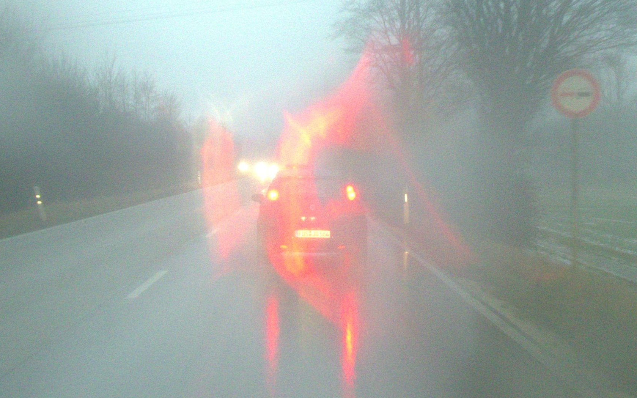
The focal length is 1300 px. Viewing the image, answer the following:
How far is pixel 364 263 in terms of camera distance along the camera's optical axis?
18383mm

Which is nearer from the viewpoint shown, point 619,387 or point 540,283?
point 619,387

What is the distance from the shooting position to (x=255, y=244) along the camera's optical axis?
1833 cm

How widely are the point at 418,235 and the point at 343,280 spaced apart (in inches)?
576

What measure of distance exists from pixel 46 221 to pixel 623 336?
23137 millimetres

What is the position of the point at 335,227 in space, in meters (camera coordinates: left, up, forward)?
(-0.24, -0.40, 18.33)

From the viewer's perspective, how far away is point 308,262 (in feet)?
60.2

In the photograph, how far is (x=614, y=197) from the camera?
15.3 m

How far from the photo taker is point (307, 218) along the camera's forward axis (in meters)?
18.3

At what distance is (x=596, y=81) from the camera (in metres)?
15.4

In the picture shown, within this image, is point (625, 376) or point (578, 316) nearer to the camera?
point (625, 376)

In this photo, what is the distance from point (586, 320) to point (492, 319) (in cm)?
262

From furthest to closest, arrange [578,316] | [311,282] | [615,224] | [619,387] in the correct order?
[311,282] > [615,224] > [578,316] > [619,387]

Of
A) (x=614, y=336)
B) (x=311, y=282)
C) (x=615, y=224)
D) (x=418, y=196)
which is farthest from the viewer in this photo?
(x=418, y=196)

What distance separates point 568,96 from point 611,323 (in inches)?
144

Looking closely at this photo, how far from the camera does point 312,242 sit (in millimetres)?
18282

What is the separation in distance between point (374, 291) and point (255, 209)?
203cm

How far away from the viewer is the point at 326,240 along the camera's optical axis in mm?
18336

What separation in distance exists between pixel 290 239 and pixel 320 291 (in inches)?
32.9

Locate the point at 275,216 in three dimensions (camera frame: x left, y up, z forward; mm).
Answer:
(606, -249, 18389)

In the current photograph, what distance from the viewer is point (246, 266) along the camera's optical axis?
59.8ft

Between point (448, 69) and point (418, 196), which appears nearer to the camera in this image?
point (448, 69)

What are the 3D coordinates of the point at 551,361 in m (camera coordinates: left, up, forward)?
(-1.95, -1.35, 10.88)
